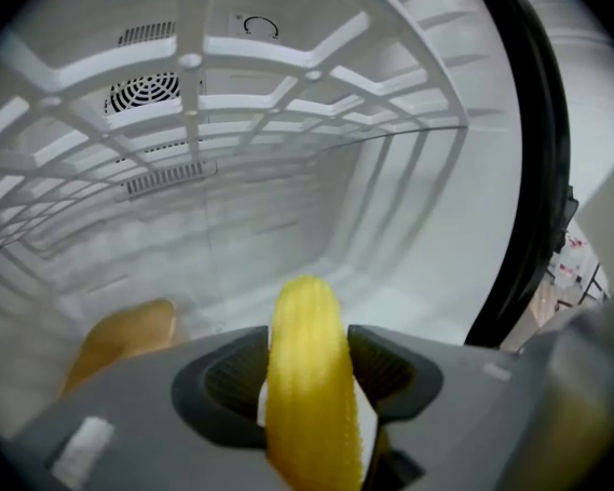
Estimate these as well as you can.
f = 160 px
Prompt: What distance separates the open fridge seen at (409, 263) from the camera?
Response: 14.3 centimeters.

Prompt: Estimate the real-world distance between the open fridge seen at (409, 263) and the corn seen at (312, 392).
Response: 13.6 centimeters.

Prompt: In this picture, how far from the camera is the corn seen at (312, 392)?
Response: 8.0 centimeters.

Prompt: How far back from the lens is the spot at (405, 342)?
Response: 7.3 centimeters.

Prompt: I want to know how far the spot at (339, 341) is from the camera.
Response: 10.0 centimeters.

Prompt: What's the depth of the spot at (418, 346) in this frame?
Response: 6.5 centimeters.

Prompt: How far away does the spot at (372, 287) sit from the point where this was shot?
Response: 18.2 centimeters.

